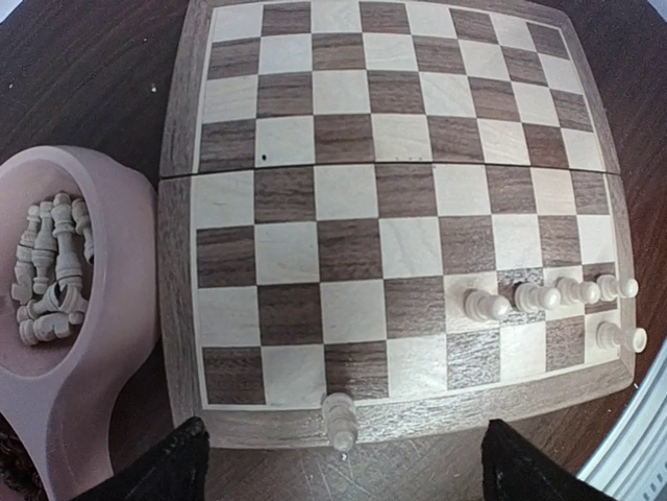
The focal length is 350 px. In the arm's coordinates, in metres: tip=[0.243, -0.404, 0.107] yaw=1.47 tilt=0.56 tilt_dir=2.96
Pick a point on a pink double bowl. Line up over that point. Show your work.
Pink double bowl: pixel (60, 385)
Going straight down, the gripper lands at: (339, 388)
Gap right in the image: about -0.144 m
Gap up in the image: about -0.007 m
Image right, in the arm's axes = (cos(yaw), sin(yaw)) = (cos(1.47), sin(1.47)) = (0.101, 0.995)
Image up, in the arm's axes = (-sin(yaw), cos(yaw)) = (-0.995, 0.101)
Move = gap right * image right + gap up * image up = -0.144 * (0.101, 0.995) + (-0.007) * (-0.995, 0.101) = (-0.008, -0.144) m
New position = tip + move = (0.243, -0.404) + (-0.008, -0.144) = (0.235, -0.548) m
Length of the move = sqrt((-0.008)^2 + (-0.144)^2) = 0.144 m
Lined up to begin with (within 0.02 m)? 0.144 >= 0.02, so no
